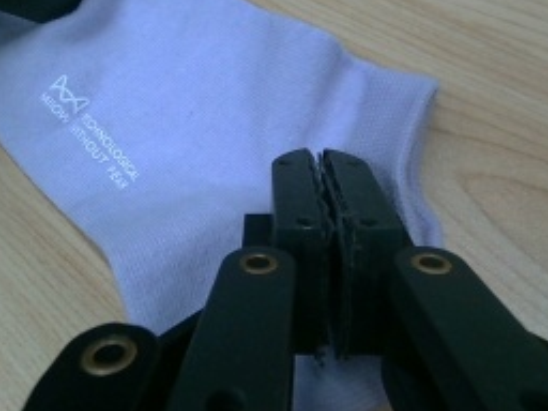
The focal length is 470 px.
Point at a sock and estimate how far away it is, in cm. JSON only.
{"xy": [144, 99], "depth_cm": 12.9}
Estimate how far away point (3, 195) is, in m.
0.135
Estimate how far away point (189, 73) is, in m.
0.131
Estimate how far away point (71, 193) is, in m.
0.117
